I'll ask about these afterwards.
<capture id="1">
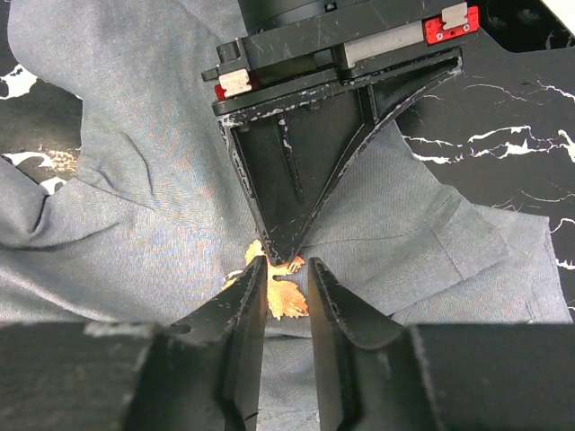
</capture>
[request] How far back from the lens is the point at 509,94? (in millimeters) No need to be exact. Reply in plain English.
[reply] The point at 509,94 has a depth from the camera of 219 mm.
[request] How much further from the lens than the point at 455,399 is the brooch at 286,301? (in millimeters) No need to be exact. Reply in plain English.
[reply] The front-to-back separation from the point at 455,399 back to the brooch at 286,301 is 153 mm.
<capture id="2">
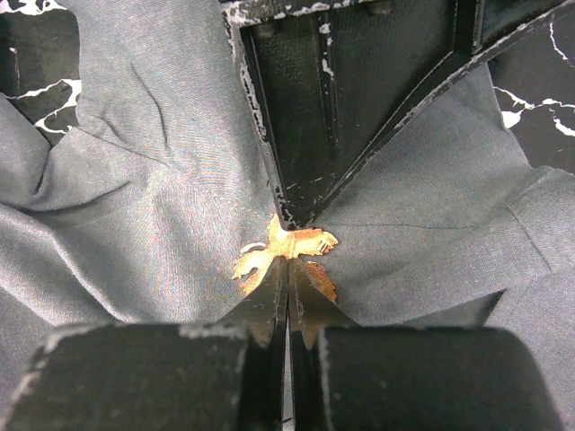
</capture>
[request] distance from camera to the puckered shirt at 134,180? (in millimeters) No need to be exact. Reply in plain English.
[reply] The scene depth at the puckered shirt at 134,180 is 147 mm.
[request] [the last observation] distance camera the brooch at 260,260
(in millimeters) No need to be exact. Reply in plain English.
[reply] Relative to the camera, the brooch at 260,260 sits at a depth of 149 mm.
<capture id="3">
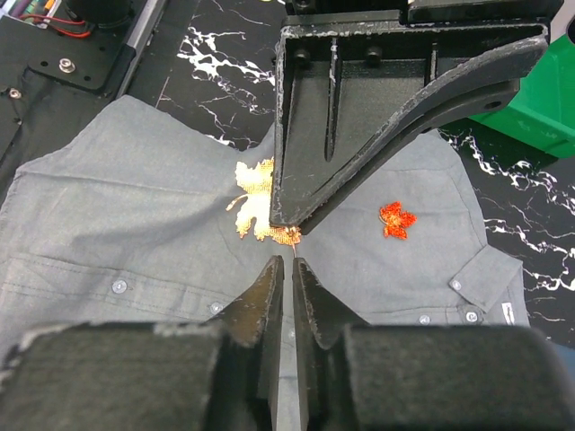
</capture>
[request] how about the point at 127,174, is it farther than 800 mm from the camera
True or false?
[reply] false
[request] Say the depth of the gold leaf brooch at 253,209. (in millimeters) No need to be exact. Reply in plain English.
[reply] Looking through the camera, the gold leaf brooch at 253,209 is about 156 mm away.
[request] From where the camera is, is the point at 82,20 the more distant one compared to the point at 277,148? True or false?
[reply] true
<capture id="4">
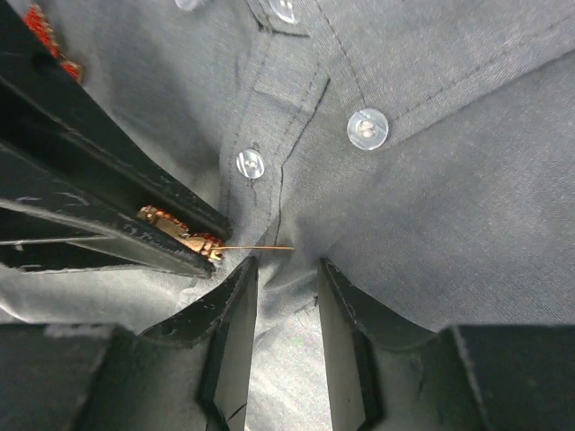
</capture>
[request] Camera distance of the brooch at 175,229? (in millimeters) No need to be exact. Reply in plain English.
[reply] The distance between the lens and the brooch at 175,229 is 133 mm.
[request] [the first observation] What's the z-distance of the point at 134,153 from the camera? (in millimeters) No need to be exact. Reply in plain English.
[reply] The distance from the camera to the point at 134,153 is 184 mm.
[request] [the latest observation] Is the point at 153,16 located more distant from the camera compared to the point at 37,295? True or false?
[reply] false
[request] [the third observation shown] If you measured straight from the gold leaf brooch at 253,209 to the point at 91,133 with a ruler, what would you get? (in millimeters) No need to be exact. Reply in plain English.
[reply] The real-world distance between the gold leaf brooch at 253,209 and the point at 91,133 is approximately 272 mm.
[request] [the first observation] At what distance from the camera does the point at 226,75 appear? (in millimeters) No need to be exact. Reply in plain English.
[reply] Measured from the camera, the point at 226,75 is 116 mm away.
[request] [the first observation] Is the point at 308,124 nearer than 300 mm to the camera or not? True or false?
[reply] true
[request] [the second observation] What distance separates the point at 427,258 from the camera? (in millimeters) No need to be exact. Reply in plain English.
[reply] The distance between the lens and the point at 427,258 is 150 mm.
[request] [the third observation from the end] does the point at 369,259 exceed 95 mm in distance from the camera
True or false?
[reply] true
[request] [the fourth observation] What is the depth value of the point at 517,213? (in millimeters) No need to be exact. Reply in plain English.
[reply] The point at 517,213 has a depth from the camera of 103 mm.
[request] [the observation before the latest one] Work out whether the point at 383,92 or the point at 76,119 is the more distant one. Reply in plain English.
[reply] Of the pair the point at 383,92 and the point at 76,119, the one farther out is the point at 76,119.
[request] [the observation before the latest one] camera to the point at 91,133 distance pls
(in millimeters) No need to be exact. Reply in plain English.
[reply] The camera sees the point at 91,133 at a depth of 344 mm.
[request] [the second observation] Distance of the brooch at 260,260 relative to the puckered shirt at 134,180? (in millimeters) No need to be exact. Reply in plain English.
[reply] As the crow flies, the puckered shirt at 134,180 to the brooch at 260,260 is 63 mm.
